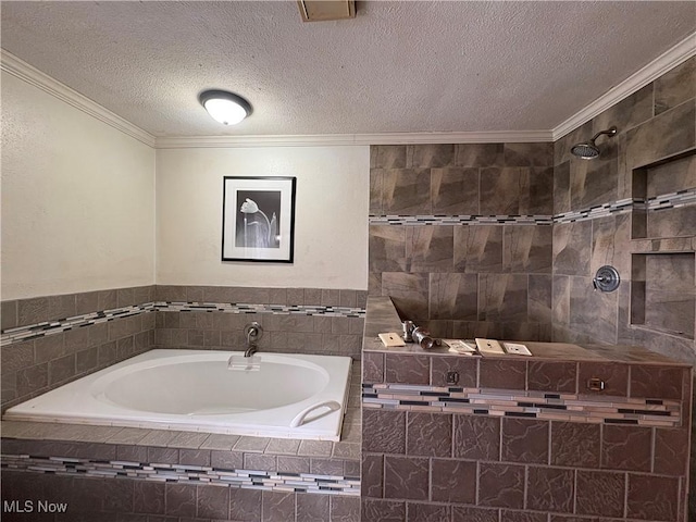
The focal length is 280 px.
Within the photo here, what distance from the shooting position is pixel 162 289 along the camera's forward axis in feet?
7.51

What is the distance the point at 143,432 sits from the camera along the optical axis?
129 cm

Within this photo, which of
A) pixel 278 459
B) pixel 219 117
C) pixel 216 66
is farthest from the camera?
pixel 219 117

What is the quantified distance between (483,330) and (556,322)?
1.57 feet

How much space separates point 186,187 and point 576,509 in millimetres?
2836

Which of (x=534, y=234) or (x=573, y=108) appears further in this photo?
(x=534, y=234)

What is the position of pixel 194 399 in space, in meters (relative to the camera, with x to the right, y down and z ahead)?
(-1.13, 1.02, 2.08)

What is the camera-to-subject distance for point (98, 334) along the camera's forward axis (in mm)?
1841

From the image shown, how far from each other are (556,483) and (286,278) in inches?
73.2

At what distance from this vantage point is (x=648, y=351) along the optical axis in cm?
100

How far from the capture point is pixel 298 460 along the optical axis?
3.77 feet

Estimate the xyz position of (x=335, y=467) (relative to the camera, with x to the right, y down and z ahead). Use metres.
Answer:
(-0.05, 0.83, 1.14)

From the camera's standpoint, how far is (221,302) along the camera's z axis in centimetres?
226

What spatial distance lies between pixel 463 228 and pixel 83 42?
2.32 metres

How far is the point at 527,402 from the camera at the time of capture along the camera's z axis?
93 cm

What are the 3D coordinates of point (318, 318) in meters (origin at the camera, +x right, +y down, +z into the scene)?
(-0.23, 0.45, 2.21)

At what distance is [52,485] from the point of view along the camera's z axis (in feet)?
4.00

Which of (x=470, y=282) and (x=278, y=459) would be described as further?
(x=470, y=282)

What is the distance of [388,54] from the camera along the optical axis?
1262 millimetres

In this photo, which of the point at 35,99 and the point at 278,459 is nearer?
the point at 278,459

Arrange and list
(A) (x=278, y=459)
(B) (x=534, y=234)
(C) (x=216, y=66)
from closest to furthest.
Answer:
(A) (x=278, y=459) < (C) (x=216, y=66) < (B) (x=534, y=234)

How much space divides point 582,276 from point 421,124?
1.43 m

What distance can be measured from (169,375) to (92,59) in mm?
1921
